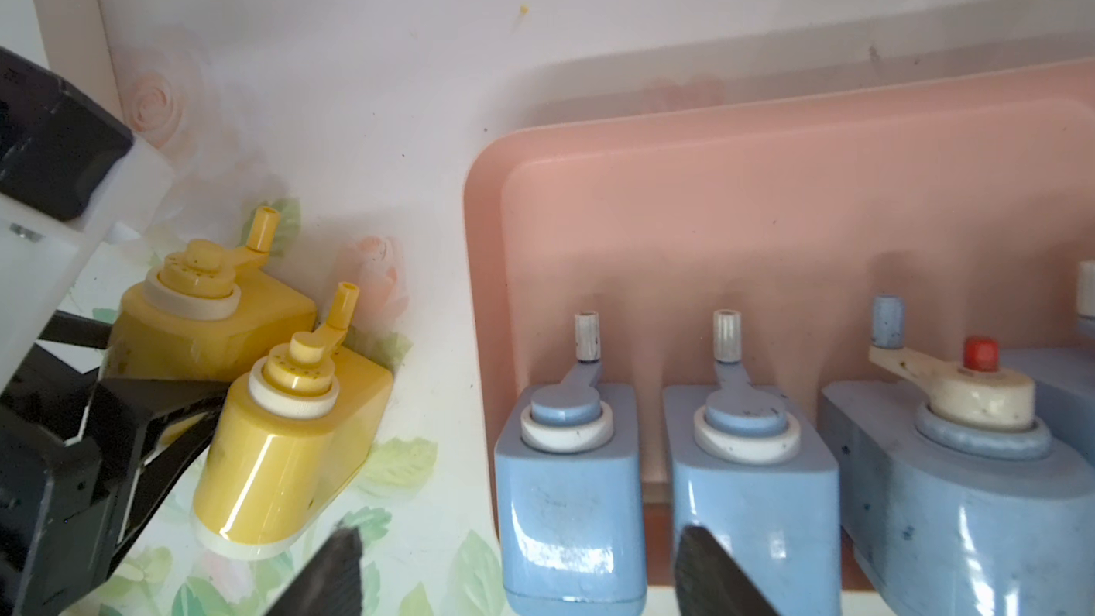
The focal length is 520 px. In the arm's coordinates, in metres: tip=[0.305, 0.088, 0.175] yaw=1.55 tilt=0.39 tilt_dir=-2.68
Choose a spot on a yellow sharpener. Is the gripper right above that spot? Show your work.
Yellow sharpener: at (302, 411)
Where the gripper would land: (581, 332)
Offset right in the image ≈ -0.106 m
Offset up in the image ≈ -0.022 m
Image right, in the arm's axes = (cos(yaw), sin(yaw)) = (cos(1.55), sin(1.55)) = (0.021, 1.000)
Image up, in the arm's axes = (-sin(yaw), cos(yaw)) = (-1.000, 0.021)
Move = offset right * image right + offset up * image up = -0.106 * (0.021, 1.000) + (-0.022) * (-1.000, 0.021) = (0.020, -0.106) m
Target = tip + move = (0.305, 0.088) + (0.020, -0.106) = (0.325, -0.018) m
Length of the move = sqrt(0.020^2 + (-0.106)^2) = 0.108 m
Lined up (within 0.02 m)? 0.108 >= 0.02, so no
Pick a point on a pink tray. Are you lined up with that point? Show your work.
Pink tray: at (942, 194)
Where the gripper would land: (581, 332)
Offset right in the image ≈ 0.150 m
Offset up in the image ≈ 0.060 m
Image right, in the arm's axes = (cos(yaw), sin(yaw)) = (cos(1.55), sin(1.55)) = (0.021, 1.000)
Image up, in the arm's axes = (-sin(yaw), cos(yaw)) = (-1.000, 0.021)
Move = offset right * image right + offset up * image up = 0.150 * (0.021, 1.000) + 0.060 * (-1.000, 0.021) = (-0.057, 0.151) m
Target = tip + move = (0.305, 0.088) + (-0.057, 0.151) = (0.248, 0.239) m
Length of the move = sqrt((-0.057)^2 + 0.151^2) = 0.161 m
Lined up (within 0.02 m)? 0.161 >= 0.02, so no
